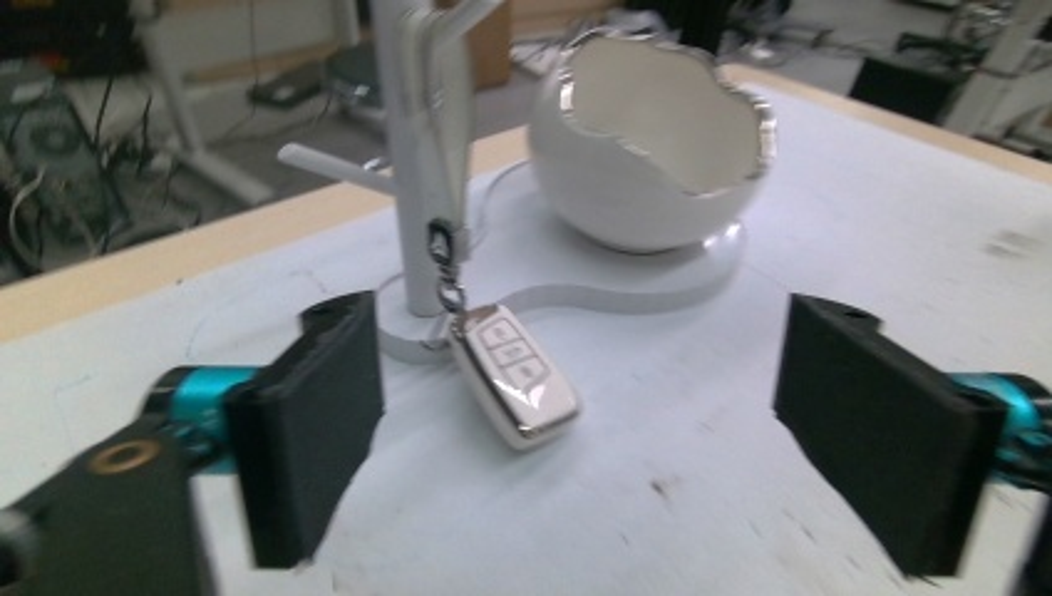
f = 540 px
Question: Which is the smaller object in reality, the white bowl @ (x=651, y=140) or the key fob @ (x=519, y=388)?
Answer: the key fob

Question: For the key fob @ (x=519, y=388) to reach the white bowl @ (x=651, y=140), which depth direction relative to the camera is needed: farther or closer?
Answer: farther

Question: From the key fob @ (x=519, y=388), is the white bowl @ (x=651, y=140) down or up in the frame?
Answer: up

